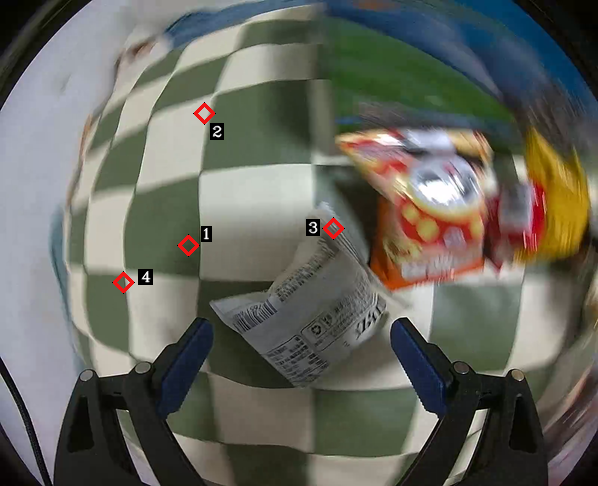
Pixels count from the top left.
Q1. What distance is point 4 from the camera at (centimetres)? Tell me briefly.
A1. Roughly 15.0 cm.

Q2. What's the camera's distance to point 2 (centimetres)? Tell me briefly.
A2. About 14.6 cm from the camera.

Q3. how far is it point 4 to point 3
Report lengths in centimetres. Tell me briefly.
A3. Roughly 17.2 cm.

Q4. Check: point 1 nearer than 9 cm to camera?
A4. no

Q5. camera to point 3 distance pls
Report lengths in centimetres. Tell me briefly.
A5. 12.2 cm from the camera.

